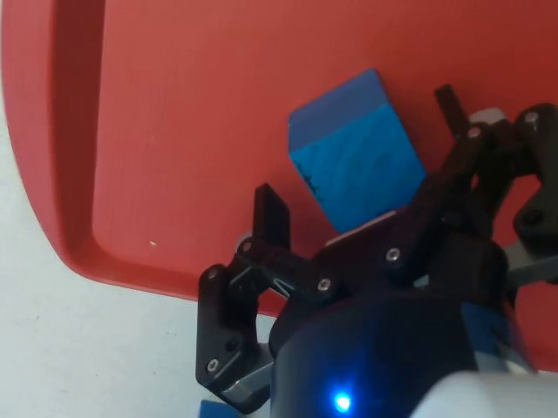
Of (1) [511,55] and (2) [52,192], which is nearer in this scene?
(1) [511,55]

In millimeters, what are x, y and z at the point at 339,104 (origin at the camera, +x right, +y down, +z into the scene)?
(25, -48, 226)

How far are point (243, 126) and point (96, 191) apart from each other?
0.091m

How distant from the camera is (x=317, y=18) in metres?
0.232

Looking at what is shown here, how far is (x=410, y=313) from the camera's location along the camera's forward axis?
0.387 ft

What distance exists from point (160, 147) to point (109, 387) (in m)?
0.210

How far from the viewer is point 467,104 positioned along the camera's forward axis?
0.250 meters

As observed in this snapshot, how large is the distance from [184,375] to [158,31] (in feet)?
0.796

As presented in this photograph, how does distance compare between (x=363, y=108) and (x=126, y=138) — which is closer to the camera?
(x=363, y=108)

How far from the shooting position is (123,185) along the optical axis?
0.288 meters

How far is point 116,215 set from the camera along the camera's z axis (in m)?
0.299

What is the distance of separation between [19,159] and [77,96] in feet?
0.140

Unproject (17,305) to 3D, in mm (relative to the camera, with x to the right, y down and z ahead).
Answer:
(-174, 58, 354)

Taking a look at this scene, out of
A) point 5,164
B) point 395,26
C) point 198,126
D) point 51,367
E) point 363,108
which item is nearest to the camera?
point 363,108

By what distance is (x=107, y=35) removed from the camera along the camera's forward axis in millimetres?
240

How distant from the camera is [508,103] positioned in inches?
9.85

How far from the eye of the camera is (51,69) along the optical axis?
231 millimetres

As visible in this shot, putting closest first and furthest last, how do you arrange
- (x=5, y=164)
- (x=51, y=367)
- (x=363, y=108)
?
(x=363, y=108), (x=5, y=164), (x=51, y=367)

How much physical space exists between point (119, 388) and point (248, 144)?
228 mm

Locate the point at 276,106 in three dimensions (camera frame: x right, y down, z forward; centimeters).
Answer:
(-0.2, -5.4, 25.6)

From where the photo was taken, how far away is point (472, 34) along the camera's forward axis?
0.232m

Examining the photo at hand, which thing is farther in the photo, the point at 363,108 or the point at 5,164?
the point at 5,164

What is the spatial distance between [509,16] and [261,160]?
129 millimetres
